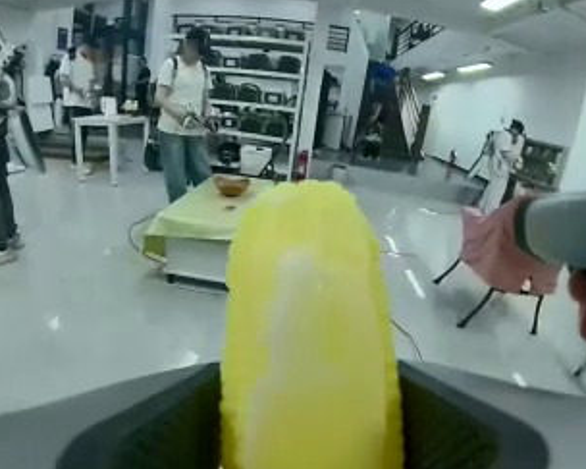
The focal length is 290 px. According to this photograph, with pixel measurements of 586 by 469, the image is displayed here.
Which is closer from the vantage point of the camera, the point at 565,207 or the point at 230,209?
the point at 565,207

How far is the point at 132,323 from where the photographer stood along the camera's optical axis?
51.13 inches

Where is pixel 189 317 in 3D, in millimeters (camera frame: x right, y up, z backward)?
(-519, -422, -1406)

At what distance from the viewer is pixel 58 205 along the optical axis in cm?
231.9

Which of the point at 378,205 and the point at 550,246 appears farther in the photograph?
the point at 378,205

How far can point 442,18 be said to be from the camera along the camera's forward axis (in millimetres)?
2919

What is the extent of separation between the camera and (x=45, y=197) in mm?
2434

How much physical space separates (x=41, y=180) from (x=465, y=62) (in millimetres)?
6843

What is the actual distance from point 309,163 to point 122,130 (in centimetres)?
327.7

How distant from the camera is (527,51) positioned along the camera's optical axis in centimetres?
293.6

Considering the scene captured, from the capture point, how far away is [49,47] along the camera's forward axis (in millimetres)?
3595

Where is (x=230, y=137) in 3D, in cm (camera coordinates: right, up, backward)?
(-84.4, 129.1, -373.2)

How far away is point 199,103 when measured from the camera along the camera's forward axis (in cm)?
197.1

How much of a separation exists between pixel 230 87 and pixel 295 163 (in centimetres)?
129.7

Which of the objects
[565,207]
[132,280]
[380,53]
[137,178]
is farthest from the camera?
[380,53]

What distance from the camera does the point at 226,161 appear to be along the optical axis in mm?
3741

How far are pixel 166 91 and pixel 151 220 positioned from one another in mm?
1044

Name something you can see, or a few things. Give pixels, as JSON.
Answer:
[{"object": "corn cob", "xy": [307, 468]}]
